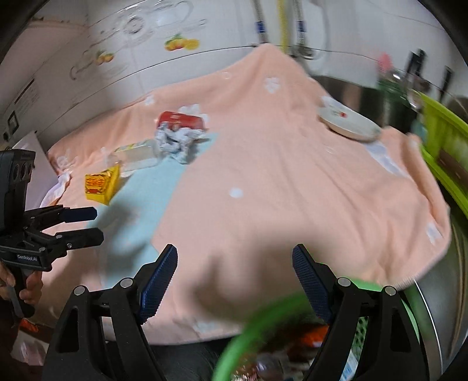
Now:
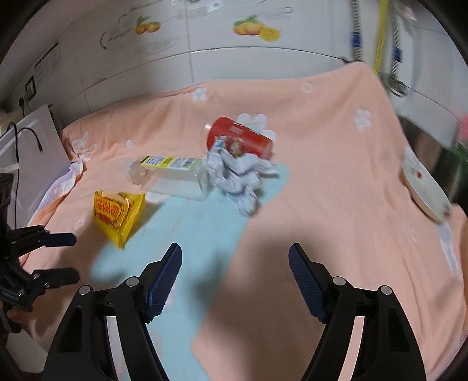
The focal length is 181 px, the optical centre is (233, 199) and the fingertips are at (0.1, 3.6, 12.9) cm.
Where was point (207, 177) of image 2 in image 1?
[158, 148]
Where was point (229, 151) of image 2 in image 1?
[170, 129]
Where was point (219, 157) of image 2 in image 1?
[162, 132]
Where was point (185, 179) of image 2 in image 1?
[146, 157]
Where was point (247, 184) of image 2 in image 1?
[181, 142]
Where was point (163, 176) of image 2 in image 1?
[132, 161]
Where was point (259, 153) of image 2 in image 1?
[192, 126]
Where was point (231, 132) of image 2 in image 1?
[172, 118]
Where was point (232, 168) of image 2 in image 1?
[172, 138]
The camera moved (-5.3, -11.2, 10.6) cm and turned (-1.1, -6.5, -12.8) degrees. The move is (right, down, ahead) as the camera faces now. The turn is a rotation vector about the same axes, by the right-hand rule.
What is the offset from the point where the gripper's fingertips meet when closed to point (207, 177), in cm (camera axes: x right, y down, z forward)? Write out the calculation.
In image 1: (158, 148)
Lens distortion: too large to triangulate
Depth ≈ 26.9 cm
Right of the camera = (x - centre x) * depth / focal length = (207 - 233) * 26.9 / 181 = -3.9 cm
Down from the camera = (y - centre y) * depth / focal length = (177 - 199) * 26.9 / 181 = -3.3 cm
Offset = (right, down, depth) - fingertips = (-3.9, -3.3, 26.9) - (0.1, 3.6, 12.9) = (-4.0, -6.9, 14.0) cm
Is that point where the fingertips would close? no
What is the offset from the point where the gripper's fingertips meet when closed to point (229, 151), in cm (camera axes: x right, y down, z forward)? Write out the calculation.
In image 1: (170, 129)
Lens distortion: too large to triangulate
Depth ≈ 30.4 cm
Right of the camera ≈ -0.6 cm
Down from the camera ≈ -8.3 cm
Offset = (right, down, depth) - fingertips = (-0.6, -8.3, 30.4) - (0.1, 3.6, 12.9) = (-0.7, -11.9, 17.5) cm
Is that point where the fingertips would close? no
